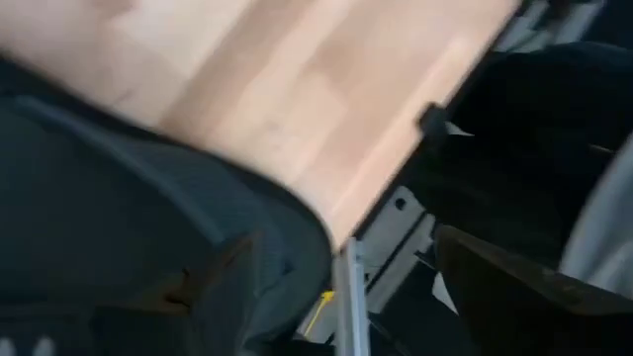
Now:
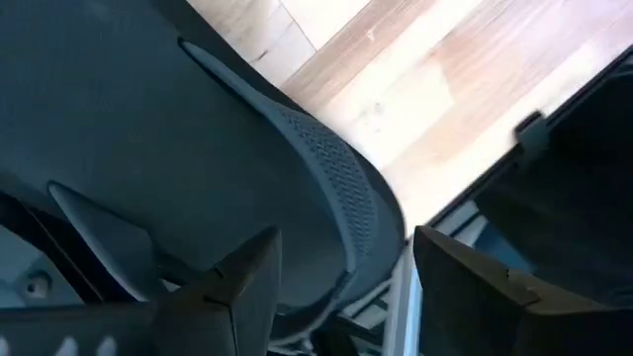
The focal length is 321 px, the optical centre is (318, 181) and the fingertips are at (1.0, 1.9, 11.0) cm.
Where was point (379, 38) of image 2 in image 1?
[252, 58]
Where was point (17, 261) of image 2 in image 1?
out of view
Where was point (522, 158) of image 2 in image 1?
[432, 148]
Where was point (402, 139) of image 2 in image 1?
[306, 151]
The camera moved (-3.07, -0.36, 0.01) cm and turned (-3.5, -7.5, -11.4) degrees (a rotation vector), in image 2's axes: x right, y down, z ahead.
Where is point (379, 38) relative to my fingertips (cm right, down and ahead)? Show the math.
Same point in image 1: (252, 58)
Lens distortion: small
Without the rotation = (252, 58) rotated by (3.5, 7.5, 11.4) degrees = (321, 30)
Shift in x = 321 - 379 = -58 px
Pixels from centre = 321 - 318 = 3 px
Depth = (focal length × move right - pixels from centre × move ahead) / shift = (321 × (-3.07) - 3 × 0.01) / (-58) = (-985.47 - 0.03) / (-58) = -985.5 / (-58) = 17.0 cm
Right of the camera = (x - centre x) × depth / focal length = (379 - 318) × 17.0 / 321 = 3.2 cm
Down from the camera = (y - centre y) × depth / focal length = (38 - 181) × 17.0 / 321 = -7.6 cm
Offset = (right, down, depth) - fingertips = (3.2, -7.6, 17.0) - (1.0, 1.9, 11.0) = (2.2, -9.5, 6.0) cm
If I closed now, would that point be between the fingertips? no
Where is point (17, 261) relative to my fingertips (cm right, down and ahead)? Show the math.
Same point in image 1: out of view, so can't triangulate
Estimated depth ≈ 11.5 cm
Right of the camera = (x - centre x) × depth / focal length = (17 - 318) × 11.5 / 321 = -10.8 cm
Down from the camera = (y - centre y) × depth / focal length = (261 - 181) × 11.5 / 321 = 2.9 cm
Offset = (right, down, depth) - fingertips = (-10.8, 2.9, 11.5) - (1.0, 1.9, 11.0) = (-11.8, 1.0, 0.5) cm
If I closed now, would that point be between the fingertips? no
